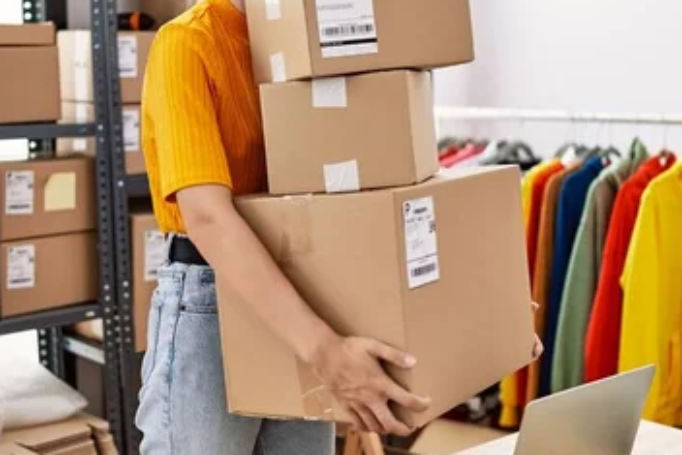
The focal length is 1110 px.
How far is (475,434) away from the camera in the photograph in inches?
129

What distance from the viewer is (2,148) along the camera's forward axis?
9.44 feet

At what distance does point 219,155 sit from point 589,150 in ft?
6.44

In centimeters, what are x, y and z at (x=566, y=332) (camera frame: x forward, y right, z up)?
(299, 59, -27)

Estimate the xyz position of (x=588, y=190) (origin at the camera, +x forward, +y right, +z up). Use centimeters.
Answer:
(300, 65, 10)

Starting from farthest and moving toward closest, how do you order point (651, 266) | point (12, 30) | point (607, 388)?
point (651, 266)
point (12, 30)
point (607, 388)

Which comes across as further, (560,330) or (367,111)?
(560,330)

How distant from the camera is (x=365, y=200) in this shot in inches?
54.6

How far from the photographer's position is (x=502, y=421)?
10.4ft

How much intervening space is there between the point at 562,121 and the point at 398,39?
6.23ft

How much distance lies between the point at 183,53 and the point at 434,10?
1.15 ft

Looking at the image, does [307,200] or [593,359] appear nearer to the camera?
[307,200]

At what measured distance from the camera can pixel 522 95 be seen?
3641mm

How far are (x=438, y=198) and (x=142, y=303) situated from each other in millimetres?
1359

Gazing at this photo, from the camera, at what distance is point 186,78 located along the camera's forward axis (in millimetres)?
1508

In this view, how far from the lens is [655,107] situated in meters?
3.29

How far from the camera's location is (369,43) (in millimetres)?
1418

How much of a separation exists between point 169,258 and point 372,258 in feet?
1.34

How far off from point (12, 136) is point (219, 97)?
103cm

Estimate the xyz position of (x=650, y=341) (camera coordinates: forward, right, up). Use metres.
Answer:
(2.86, 0.77, -0.28)

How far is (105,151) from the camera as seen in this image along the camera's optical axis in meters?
2.55

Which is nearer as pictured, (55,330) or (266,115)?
(266,115)

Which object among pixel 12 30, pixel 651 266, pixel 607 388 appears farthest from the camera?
pixel 651 266
